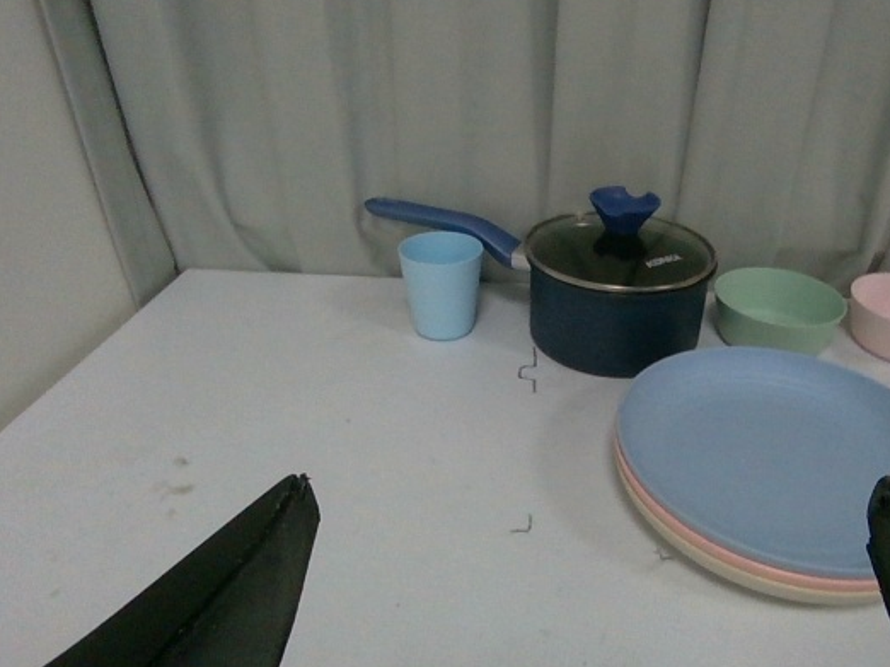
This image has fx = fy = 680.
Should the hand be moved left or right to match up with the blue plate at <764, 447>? right
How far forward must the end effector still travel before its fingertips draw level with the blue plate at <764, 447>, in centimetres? 30.6
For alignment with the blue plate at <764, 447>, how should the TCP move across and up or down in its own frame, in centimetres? 17.1 right and 24.2 down
